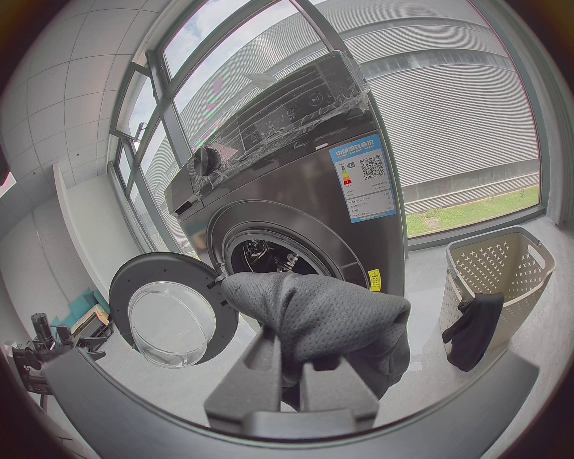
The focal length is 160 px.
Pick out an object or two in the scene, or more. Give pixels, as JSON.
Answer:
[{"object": "garment", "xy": [317, 310]}]

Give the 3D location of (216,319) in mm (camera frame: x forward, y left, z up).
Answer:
(450, 239, -305)

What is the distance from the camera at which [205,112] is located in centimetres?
105.6

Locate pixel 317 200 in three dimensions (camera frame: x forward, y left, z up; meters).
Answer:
(0.229, -0.045, 0.042)

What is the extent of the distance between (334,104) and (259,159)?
0.135m

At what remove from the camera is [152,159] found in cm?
162.6

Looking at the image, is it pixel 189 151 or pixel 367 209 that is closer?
pixel 367 209

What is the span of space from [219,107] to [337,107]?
4.326 feet

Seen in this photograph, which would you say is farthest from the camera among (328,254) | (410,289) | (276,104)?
(410,289)

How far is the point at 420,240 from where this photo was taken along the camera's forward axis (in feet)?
2.577

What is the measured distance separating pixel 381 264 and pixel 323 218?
0.126m

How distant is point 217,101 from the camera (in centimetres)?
96.5

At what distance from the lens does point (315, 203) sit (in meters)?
0.232

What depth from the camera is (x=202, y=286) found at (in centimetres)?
42.6

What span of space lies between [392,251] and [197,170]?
389 millimetres

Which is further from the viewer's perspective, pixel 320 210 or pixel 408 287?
pixel 408 287

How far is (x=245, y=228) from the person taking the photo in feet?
1.116

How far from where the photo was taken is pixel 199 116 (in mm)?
1099
